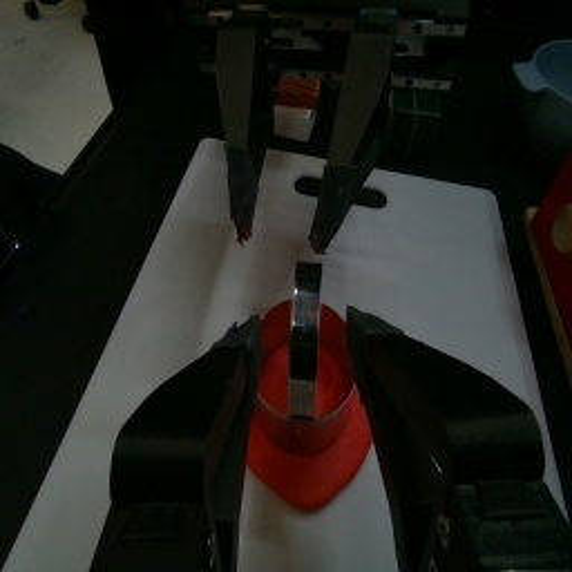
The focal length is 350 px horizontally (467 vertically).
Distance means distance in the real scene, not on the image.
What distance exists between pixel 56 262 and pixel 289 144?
221 millimetres

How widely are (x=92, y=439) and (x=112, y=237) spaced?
0.13 metres

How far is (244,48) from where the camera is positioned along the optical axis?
0.554 feet

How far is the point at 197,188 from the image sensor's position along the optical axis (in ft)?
1.01

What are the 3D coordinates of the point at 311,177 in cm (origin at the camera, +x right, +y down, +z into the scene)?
(2.5, -7.5, 32.0)

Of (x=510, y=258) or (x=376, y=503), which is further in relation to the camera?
(x=510, y=258)

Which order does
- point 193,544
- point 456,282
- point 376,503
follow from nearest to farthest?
point 193,544, point 376,503, point 456,282

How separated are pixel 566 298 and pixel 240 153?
0.23 meters

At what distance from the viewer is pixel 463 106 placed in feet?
1.32

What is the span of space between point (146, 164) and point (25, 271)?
123 mm

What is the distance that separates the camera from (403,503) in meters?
0.10

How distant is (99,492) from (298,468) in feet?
0.33

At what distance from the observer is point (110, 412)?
0.641 ft

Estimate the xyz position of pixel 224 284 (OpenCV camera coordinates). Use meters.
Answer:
(-0.042, -0.001, 0.247)

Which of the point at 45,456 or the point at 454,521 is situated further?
the point at 45,456

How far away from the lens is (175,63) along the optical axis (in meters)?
0.44

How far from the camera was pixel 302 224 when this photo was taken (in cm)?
28.5

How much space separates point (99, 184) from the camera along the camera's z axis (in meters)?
0.31

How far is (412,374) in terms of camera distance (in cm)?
8.9

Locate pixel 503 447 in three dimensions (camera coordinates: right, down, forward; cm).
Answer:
(4.5, 2.4, 7.0)

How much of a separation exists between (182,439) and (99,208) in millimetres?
269

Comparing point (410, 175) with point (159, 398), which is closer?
point (159, 398)

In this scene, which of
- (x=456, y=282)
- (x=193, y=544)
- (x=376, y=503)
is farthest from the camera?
(x=456, y=282)
